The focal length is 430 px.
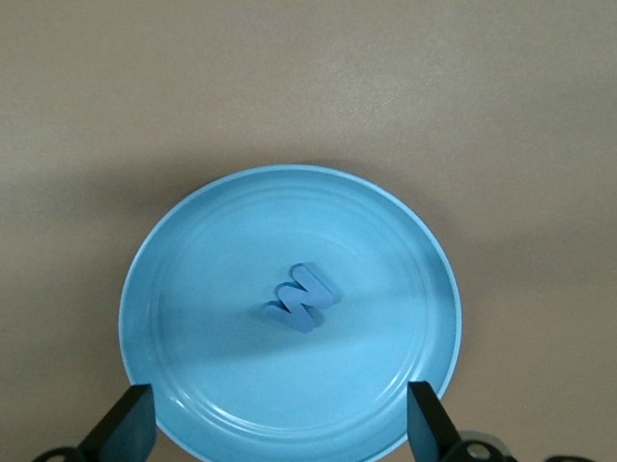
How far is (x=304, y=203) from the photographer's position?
0.25 metres

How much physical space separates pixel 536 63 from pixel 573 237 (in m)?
0.11

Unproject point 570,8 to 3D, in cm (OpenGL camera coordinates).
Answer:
(14.8, 12.6, -24.0)

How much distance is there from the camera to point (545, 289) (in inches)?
10.74

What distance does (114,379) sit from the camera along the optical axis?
276 mm

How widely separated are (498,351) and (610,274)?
0.283 feet

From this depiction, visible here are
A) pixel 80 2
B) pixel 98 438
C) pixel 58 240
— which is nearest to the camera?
pixel 98 438

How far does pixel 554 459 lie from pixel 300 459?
20.7 cm

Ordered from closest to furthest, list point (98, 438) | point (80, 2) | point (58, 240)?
point (98, 438), point (80, 2), point (58, 240)

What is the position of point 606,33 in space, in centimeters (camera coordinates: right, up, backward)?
(17.1, 11.3, -24.3)

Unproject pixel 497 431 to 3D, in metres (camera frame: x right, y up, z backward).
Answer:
(0.130, -0.138, -0.292)

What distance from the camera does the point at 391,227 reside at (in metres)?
0.25

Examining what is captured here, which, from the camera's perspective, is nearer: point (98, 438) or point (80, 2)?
point (98, 438)

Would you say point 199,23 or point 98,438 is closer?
point 98,438

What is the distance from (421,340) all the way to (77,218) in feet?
0.73

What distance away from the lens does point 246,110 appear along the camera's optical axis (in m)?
0.25

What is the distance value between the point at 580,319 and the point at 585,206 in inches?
2.95

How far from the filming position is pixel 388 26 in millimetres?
239

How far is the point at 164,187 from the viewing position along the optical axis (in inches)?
9.97

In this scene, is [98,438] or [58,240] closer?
[98,438]

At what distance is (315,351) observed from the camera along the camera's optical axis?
271 mm

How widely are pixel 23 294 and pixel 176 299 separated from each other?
0.316ft

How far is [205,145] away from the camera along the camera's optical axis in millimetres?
249
